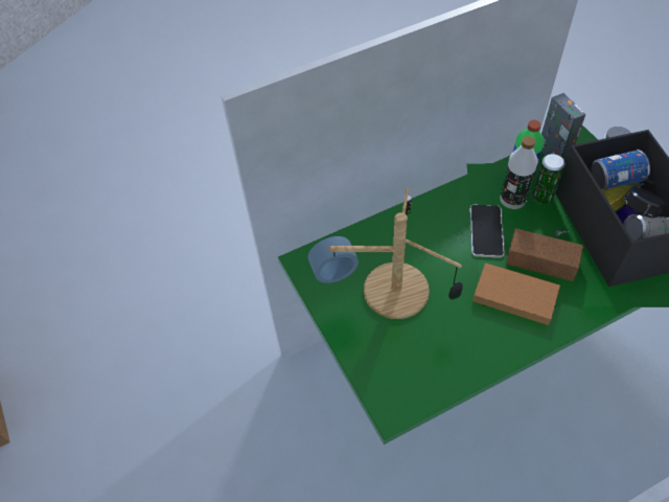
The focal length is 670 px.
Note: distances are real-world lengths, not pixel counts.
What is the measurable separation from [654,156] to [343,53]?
0.784 m

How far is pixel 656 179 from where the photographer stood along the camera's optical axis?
1.622m

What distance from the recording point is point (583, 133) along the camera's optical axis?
6.098 ft

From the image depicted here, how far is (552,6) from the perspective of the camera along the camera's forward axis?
1689mm

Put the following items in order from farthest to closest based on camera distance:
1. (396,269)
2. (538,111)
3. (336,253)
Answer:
1. (538,111)
2. (396,269)
3. (336,253)

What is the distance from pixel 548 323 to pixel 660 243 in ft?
0.960

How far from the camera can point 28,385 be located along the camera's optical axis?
2.372m

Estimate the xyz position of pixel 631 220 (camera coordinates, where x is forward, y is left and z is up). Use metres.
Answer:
(1.541, -0.679, 0.070)

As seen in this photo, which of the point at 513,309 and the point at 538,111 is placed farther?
the point at 538,111

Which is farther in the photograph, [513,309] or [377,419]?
[513,309]

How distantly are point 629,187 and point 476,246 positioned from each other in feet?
1.260

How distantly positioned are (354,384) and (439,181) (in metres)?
0.807

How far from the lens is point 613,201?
62.33 inches

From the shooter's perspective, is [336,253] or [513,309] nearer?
[336,253]

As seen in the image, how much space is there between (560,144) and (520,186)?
0.639ft

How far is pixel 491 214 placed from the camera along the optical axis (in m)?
1.695

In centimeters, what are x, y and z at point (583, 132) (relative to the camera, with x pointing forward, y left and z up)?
(186.1, -68.8, 32.7)

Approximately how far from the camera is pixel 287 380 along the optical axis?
2.345 metres

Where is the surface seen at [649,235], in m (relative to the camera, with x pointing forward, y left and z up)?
(1.520, -0.711, 0.034)

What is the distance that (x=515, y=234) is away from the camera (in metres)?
1.596

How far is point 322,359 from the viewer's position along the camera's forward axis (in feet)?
7.828

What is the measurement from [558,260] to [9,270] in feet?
6.951

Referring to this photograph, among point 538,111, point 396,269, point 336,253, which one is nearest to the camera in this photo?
point 336,253
